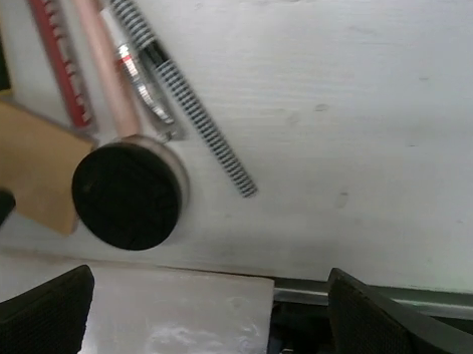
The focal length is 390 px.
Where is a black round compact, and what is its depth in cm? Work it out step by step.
Position in the image: (131, 187)
Endpoints: (78, 165), (180, 216)
Apparent size = √((180 - 78)² + (216 - 165)²) = 114 px
Actual size ≈ 6.1 cm
Depth = focal length × actual size / apparent size = 390 × 6.1 / 114 = 20.9 cm
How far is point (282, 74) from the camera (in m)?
0.199
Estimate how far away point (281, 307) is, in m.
0.261
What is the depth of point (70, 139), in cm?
22.4
